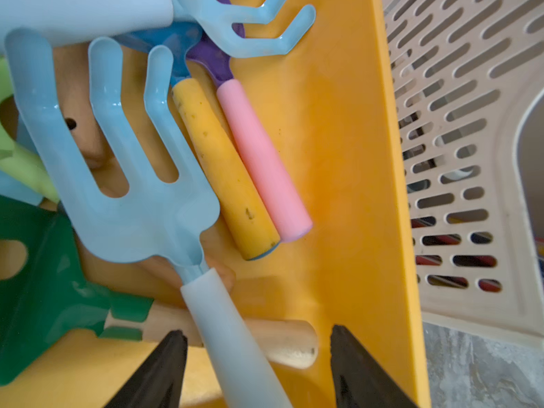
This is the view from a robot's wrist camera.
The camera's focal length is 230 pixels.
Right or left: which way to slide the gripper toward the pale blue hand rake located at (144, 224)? left
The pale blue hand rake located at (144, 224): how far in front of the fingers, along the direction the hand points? 25 millimetres
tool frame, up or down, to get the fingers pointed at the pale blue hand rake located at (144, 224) up
